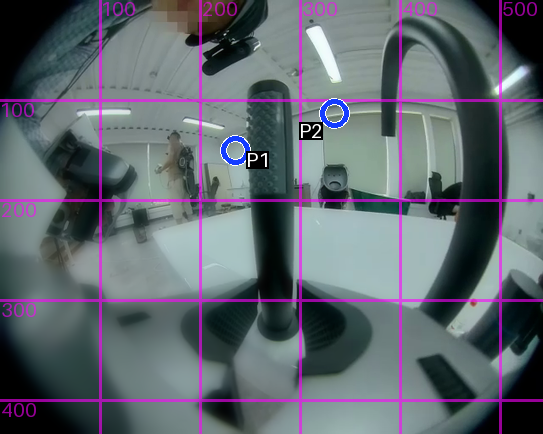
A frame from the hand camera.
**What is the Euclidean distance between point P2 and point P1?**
Around 3.7 m

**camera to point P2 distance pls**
Around 2.7 m

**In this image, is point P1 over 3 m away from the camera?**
Yes

